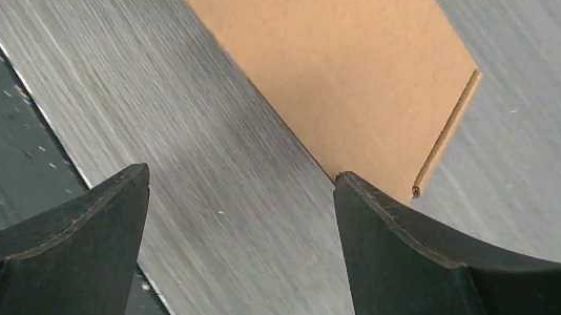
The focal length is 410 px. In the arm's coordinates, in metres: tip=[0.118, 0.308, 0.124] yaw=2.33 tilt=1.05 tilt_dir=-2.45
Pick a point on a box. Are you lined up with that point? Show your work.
Box: pixel (343, 37)
Spot straight below the gripper: (223, 187)
Gap right in the picture ≈ 0.037 m
Gap up in the picture ≈ 0.052 m
Picture right, in the arm's axes = (cos(yaw), sin(yaw)) = (cos(2.33), sin(2.33)) = (-0.688, 0.725)
Picture up, in the arm's axes = (-sin(yaw), cos(yaw)) = (-0.725, -0.688)
Move = gap right * picture right + gap up * picture up = 0.037 * (-0.688, 0.725) + 0.052 * (-0.725, -0.688) = (-0.063, -0.009) m
Target = tip + move = (0.118, 0.308) + (-0.063, -0.009) = (0.055, 0.299) m
Distance to move = sqrt((-0.063)^2 + (-0.009)^2) = 0.064 m
Lined up (within 0.02 m)? 0.064 >= 0.02, so no
